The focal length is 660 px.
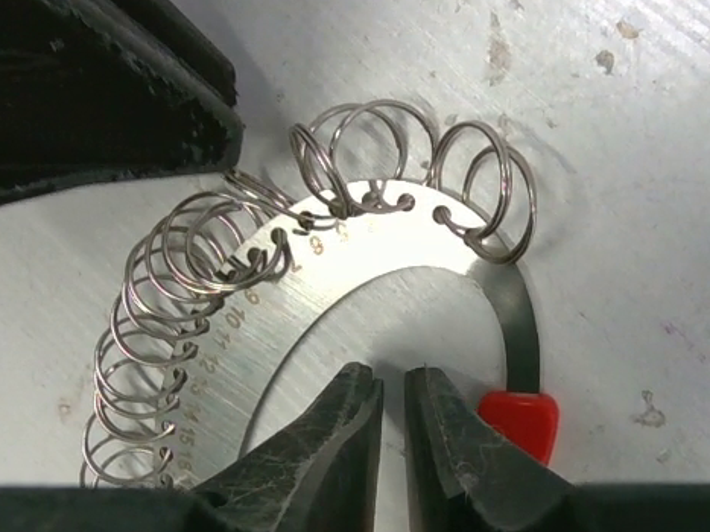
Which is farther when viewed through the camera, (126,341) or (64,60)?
(126,341)

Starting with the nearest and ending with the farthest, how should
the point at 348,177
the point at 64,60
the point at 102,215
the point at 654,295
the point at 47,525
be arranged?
the point at 47,525 < the point at 64,60 < the point at 654,295 < the point at 348,177 < the point at 102,215

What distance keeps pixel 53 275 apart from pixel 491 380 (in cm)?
12.3

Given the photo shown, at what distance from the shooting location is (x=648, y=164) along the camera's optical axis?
12.2 centimetres

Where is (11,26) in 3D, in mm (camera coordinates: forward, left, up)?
(97, 48, 33)

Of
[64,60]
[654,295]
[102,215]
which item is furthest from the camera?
[102,215]

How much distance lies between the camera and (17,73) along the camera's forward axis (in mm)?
103

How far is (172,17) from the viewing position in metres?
0.124

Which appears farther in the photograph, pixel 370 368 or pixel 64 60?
pixel 370 368

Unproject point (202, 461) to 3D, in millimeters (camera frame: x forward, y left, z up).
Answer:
(180, 41, -53)

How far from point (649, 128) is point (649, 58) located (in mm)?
13

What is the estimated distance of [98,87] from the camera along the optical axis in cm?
10.8

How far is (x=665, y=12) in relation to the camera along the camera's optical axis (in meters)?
0.117

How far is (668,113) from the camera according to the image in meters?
0.120

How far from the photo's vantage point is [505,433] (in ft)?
0.460

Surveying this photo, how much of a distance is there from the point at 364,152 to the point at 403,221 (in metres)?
0.017

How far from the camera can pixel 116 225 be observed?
0.176m

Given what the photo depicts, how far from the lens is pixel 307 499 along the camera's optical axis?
0.242 feet

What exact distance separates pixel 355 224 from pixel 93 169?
0.055 m

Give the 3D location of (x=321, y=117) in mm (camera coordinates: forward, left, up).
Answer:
(147, 7, 32)

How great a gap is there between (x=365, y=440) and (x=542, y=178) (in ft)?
0.203

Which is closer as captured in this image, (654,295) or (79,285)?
(654,295)

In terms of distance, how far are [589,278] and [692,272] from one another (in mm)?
19
